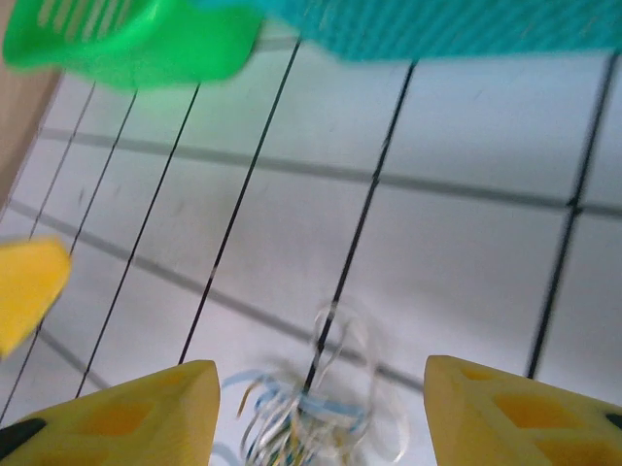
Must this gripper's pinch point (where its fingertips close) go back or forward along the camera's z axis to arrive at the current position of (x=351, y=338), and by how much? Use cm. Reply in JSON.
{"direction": "forward", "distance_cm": 11.4}

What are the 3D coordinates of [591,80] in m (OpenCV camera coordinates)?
(0.133, -0.074, 0.180)

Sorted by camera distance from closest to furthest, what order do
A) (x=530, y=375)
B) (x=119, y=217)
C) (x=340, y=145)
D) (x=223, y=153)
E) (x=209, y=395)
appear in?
(x=209, y=395)
(x=530, y=375)
(x=340, y=145)
(x=223, y=153)
(x=119, y=217)

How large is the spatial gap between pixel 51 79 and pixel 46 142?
0.403 feet

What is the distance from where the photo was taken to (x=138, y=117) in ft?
1.26

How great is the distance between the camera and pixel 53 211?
0.42 meters

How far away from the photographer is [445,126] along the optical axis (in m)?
0.21

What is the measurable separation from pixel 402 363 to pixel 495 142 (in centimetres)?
12.2

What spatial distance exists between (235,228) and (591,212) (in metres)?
0.21

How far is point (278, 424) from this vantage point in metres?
0.21

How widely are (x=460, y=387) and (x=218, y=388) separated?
2.26 inches

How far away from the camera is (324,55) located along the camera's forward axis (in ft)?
0.90

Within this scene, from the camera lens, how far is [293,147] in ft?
0.87

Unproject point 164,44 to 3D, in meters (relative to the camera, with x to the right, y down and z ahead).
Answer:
(-0.099, -0.130, 0.257)

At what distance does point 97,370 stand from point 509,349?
30.3 cm

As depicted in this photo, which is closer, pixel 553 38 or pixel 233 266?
pixel 553 38

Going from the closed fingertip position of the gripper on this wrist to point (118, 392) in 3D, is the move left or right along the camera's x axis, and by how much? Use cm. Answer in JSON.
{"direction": "left", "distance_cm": 3.9}

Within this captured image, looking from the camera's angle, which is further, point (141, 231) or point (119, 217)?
point (119, 217)

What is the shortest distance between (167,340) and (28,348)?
201mm

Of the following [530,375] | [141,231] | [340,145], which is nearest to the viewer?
[530,375]

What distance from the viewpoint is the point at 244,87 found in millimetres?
310

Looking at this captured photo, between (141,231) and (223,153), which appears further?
(141,231)

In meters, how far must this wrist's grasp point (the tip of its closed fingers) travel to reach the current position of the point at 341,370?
0.12

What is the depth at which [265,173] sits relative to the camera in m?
0.27

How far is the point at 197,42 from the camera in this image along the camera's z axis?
0.27 metres

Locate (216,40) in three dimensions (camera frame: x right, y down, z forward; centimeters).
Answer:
(-6.9, -14.4, 27.9)

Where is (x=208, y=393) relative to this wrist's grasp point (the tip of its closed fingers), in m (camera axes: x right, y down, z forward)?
(-0.025, 0.001, -0.006)
